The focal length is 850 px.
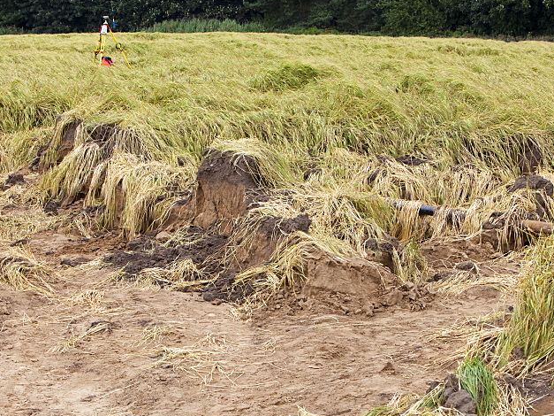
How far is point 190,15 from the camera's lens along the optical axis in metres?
39.7

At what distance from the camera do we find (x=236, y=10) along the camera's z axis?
4081 centimetres

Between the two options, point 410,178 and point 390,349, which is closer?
point 390,349

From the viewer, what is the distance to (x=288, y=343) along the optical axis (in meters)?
4.92

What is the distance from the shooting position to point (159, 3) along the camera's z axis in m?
40.6

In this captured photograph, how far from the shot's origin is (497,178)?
299 inches

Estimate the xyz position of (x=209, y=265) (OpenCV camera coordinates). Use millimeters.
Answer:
(-493, 418, 6219)

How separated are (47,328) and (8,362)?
0.54m

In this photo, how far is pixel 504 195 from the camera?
6877mm

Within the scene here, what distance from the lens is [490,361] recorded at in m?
3.96

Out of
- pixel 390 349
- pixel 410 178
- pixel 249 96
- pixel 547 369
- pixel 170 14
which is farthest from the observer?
pixel 170 14

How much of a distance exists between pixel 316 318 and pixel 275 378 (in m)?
0.86

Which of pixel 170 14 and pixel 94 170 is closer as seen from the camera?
pixel 94 170

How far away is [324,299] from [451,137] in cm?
330

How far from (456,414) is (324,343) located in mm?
1585

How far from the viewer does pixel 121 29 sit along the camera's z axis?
40.9 meters

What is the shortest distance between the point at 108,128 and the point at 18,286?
9.41 ft

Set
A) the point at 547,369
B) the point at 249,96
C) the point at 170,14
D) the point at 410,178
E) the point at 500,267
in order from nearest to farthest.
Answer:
the point at 547,369, the point at 500,267, the point at 410,178, the point at 249,96, the point at 170,14

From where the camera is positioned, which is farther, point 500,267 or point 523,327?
point 500,267

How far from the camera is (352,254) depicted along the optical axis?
5.68m

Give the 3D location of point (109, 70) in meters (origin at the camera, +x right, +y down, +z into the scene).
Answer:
(-2.38, -1.95, 12.04)

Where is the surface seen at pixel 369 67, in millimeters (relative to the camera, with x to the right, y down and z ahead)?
(1315, -1986, 12120)

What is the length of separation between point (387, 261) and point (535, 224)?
120 centimetres
